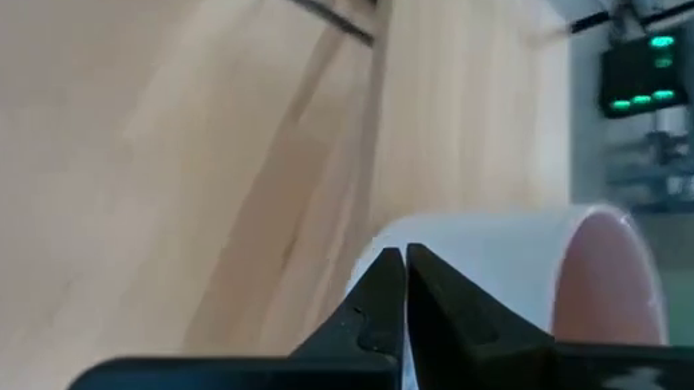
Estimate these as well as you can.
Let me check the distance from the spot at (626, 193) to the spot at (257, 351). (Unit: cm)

332.1 cm.

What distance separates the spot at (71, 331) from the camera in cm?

23.4 cm.

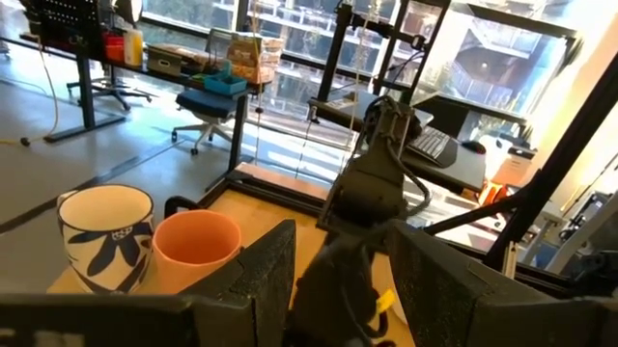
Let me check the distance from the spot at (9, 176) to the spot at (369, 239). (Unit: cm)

255.2 cm.

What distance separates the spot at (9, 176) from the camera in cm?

194.0 cm.

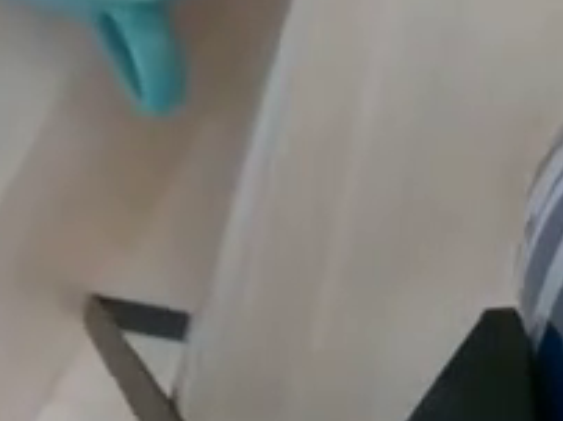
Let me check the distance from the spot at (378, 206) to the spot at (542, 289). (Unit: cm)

11.4 cm.

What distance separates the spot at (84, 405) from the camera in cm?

34.0 cm.

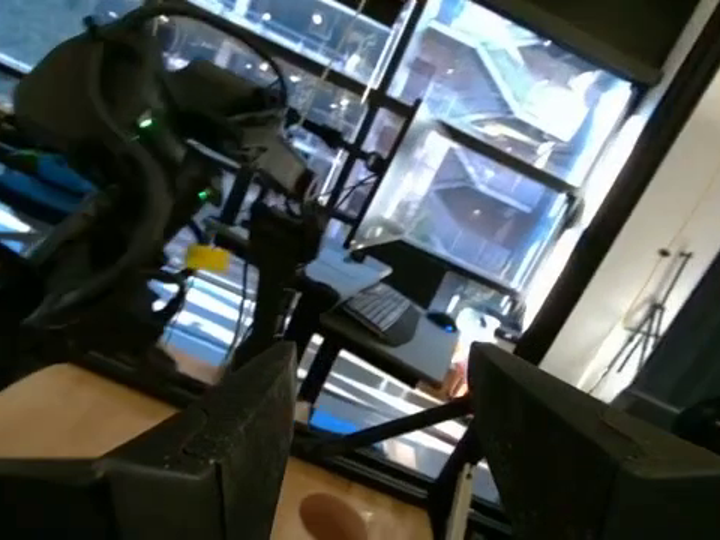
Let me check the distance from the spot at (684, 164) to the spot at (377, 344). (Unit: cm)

280.0 cm.

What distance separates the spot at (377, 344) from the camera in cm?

129.7 cm.

